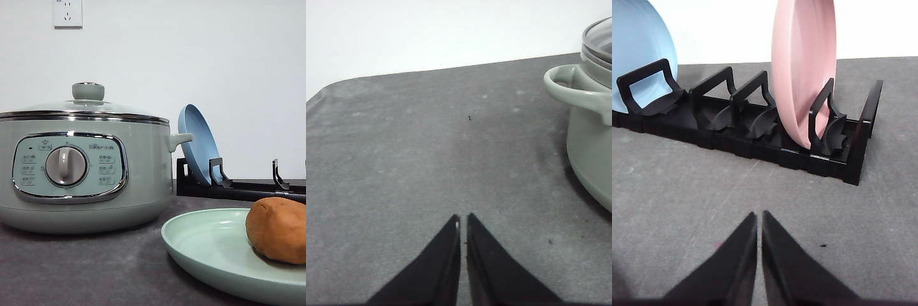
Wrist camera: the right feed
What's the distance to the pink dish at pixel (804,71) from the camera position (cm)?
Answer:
37.6 centimeters.
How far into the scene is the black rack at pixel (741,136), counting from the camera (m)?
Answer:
0.362 meters.
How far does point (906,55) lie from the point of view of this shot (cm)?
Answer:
69.8 centimeters.
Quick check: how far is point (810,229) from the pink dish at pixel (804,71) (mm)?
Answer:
207 millimeters.
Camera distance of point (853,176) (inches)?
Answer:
12.5 inches.
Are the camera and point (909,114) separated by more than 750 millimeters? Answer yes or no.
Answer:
No.
